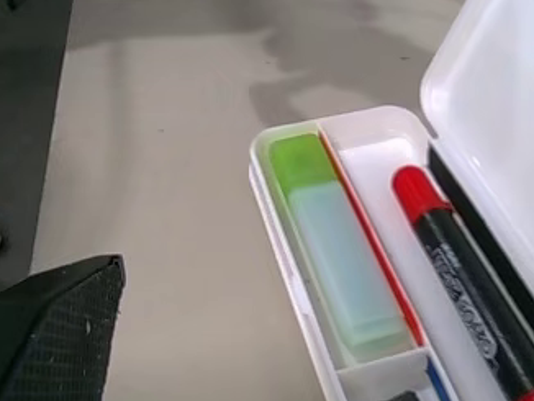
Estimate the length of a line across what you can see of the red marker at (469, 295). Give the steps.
Real span ≈ 1.7 cm
Edges: (454, 305), (493, 281)
Span in pixels = √((493 - 454)² + (305 - 281)²) = 46 px
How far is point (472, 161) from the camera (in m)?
0.281
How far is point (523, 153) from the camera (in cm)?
25.3
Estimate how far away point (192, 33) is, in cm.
39.7
